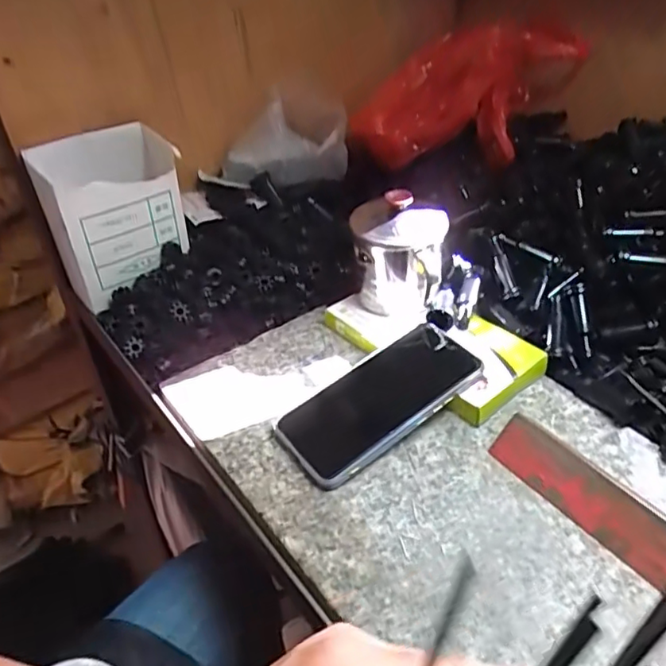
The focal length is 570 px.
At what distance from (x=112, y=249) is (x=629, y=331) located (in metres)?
0.485

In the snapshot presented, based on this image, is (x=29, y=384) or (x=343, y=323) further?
(x=29, y=384)

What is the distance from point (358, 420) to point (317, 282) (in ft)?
0.517

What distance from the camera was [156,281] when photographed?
0.590 metres

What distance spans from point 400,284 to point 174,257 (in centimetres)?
24.8

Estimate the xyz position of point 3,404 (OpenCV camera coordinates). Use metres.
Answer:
(-0.668, 0.144, 1.165)

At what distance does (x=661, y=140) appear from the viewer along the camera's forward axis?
0.598 metres

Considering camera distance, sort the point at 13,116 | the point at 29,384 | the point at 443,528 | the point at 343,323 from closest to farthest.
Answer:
1. the point at 443,528
2. the point at 343,323
3. the point at 13,116
4. the point at 29,384

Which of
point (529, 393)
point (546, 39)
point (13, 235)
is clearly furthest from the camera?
point (13, 235)

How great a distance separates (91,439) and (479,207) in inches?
39.42

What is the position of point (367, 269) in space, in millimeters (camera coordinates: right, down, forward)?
(31, -57, 516)

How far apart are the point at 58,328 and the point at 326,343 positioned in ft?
2.535

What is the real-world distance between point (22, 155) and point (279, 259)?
0.848 ft

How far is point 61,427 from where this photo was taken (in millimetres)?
1293

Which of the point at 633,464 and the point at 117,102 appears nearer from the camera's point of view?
the point at 633,464

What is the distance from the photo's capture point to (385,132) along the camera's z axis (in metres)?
0.676

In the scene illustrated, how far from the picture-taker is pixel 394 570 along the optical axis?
35.4cm

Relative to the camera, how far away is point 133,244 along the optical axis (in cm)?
57.5

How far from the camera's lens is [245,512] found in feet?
1.303

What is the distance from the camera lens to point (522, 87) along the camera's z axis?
2.334ft

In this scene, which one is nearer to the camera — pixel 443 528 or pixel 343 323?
pixel 443 528

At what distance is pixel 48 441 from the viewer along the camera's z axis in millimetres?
1252

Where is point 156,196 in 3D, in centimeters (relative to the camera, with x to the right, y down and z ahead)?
(-17.3, -13.3, 56.2)
